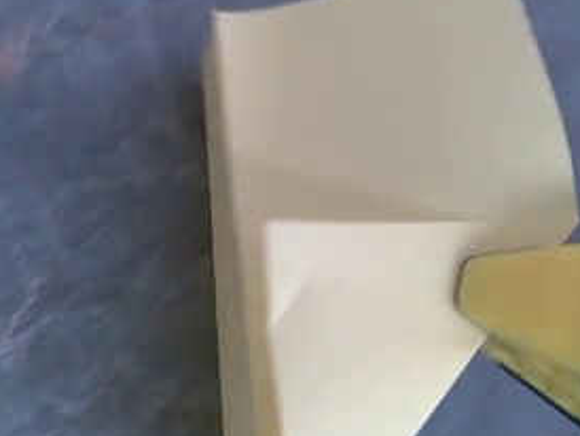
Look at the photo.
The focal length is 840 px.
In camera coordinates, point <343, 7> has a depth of 10 inches.
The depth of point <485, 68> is 10 inches.
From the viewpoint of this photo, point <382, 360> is 9 inches away.
